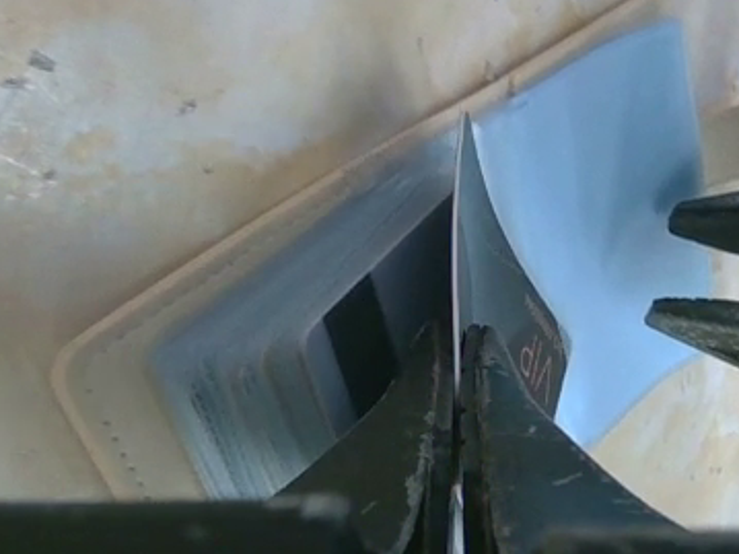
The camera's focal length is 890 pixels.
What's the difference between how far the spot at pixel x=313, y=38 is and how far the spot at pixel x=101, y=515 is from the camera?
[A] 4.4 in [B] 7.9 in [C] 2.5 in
A
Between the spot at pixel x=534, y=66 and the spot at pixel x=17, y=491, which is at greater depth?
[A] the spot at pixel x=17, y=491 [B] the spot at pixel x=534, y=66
B
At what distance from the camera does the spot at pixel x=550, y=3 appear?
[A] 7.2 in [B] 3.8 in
A
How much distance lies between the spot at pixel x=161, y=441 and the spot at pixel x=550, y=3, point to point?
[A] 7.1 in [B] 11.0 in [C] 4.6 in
C
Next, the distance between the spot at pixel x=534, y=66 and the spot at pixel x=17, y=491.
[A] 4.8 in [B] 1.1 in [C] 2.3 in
A
